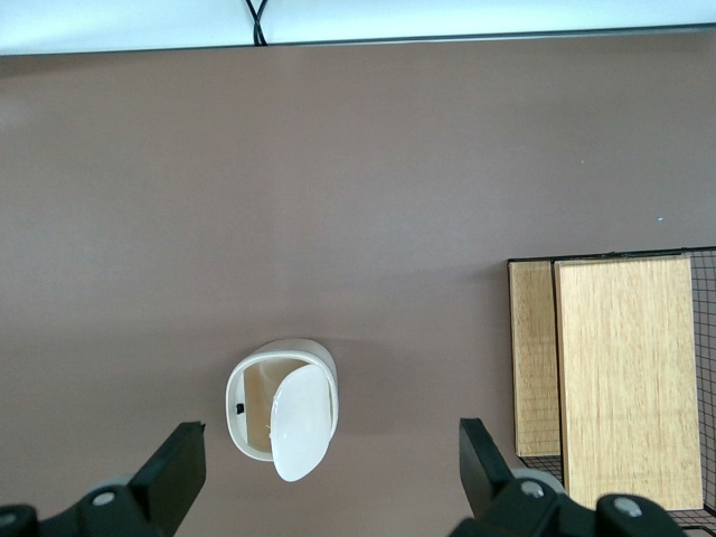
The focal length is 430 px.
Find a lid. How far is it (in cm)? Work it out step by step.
Position in the image: (302, 399)
Endpoints: (300, 368), (300, 478)
Size in pixels = 478 - 368 = 110 px
True size ≈ 11.5 cm
Depth = focal length * true size / size in pixels = 430 * 11.5 / 110 = 45.0 cm
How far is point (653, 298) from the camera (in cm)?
47.7
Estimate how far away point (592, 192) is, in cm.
64.4
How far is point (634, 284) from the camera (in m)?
0.476
